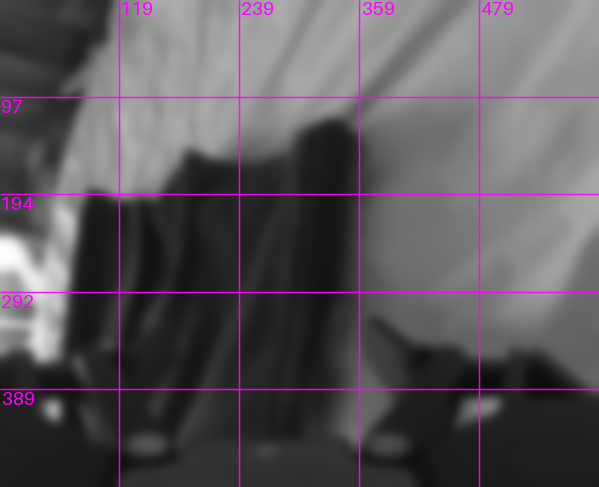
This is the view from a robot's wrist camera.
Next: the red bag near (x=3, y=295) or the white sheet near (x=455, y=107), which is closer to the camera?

That would be the white sheet.

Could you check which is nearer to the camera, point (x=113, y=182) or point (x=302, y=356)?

Point (x=302, y=356) is closest.

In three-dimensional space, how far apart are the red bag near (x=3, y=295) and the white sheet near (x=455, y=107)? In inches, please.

My estimate is 64.8 in.

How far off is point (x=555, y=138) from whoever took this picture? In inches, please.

It's roughly 5.2 in from the lens.

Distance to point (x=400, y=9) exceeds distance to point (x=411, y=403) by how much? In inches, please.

I'd say 4.8 in.

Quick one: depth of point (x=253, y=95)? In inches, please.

Somewhere near 12.4 in.

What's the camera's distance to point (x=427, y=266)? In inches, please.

It's roughly 6.9 in from the lens.

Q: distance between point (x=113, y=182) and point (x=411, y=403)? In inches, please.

Straight line: 23.0 in.

